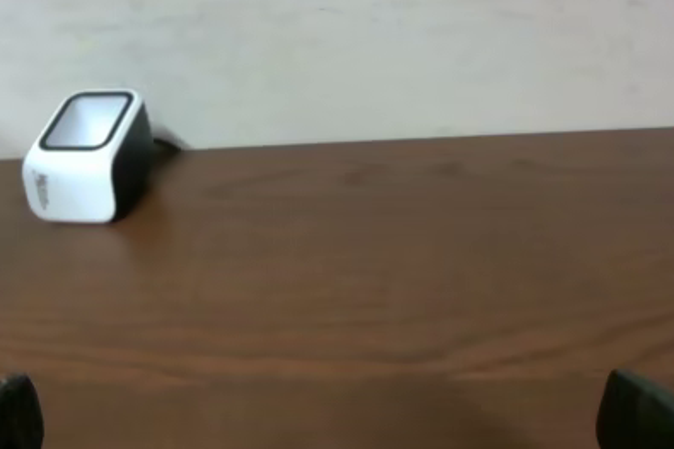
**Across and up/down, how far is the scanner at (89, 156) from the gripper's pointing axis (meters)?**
0.188 to the left, 0.069 down

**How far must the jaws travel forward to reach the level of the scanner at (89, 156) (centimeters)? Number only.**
36.7

